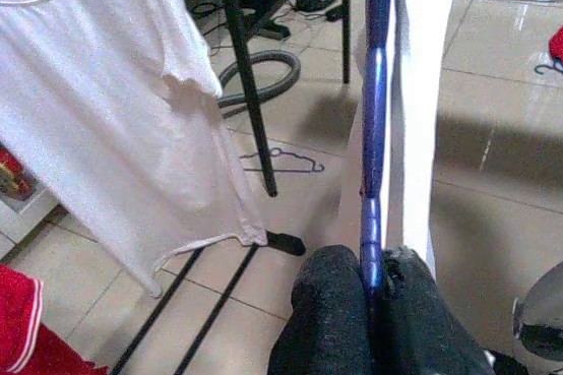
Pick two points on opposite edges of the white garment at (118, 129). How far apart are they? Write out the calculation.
Real size ≈ 32.0 cm
Opposite edges: (21, 160), (215, 100)
Size in pixels = √((215 - 21)² + (160 - 100)²) = 203 px
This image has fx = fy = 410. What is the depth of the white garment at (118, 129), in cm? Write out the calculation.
Depth = focal length × real size / size in pixels = 410 × 32.0 / 203 = 64.6 cm
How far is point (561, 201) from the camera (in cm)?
113.6
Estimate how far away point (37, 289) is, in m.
0.462
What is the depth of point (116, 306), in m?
1.073
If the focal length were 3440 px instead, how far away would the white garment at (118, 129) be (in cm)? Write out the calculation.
Depth = focal length × real size / size in pixels = 3440 × 32.0 / 203 = 542.3 cm
